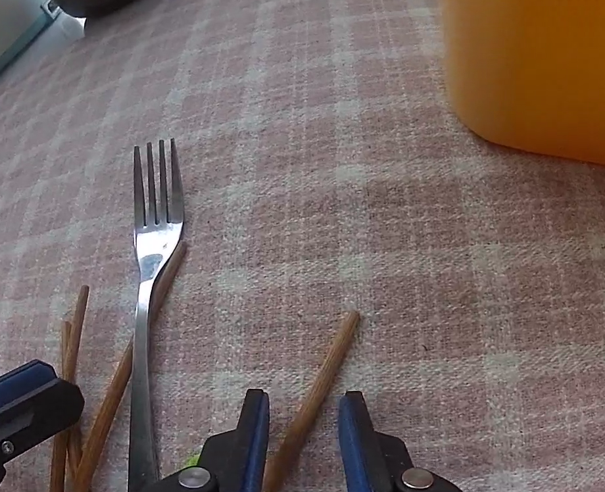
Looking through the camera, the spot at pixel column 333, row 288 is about 14.3 cm away.
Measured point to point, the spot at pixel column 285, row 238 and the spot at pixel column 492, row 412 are 9.8 cm apart.
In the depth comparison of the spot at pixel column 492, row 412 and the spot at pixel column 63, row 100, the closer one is the spot at pixel column 492, row 412.
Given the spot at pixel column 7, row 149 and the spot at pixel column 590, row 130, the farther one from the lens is the spot at pixel column 7, row 149.
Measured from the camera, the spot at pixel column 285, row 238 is 15.7 cm away.
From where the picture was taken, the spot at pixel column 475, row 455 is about 10.7 cm away.
